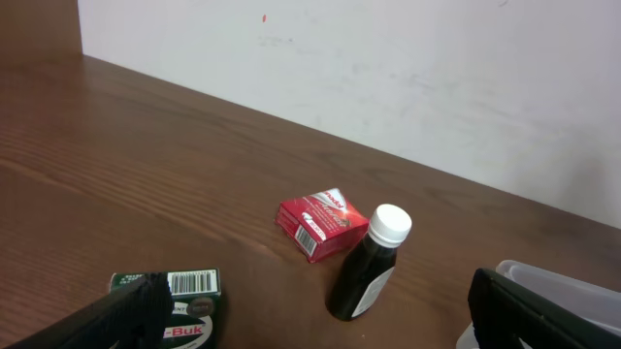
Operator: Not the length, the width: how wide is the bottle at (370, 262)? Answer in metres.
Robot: approximately 0.039 metres
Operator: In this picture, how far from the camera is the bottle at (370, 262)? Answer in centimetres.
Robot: approximately 25.5 centimetres
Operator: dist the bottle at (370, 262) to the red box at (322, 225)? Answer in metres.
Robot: approximately 0.086 metres
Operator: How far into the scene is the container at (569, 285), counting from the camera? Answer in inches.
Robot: approximately 10.0 inches
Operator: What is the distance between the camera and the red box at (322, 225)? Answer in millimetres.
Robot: approximately 331 millimetres
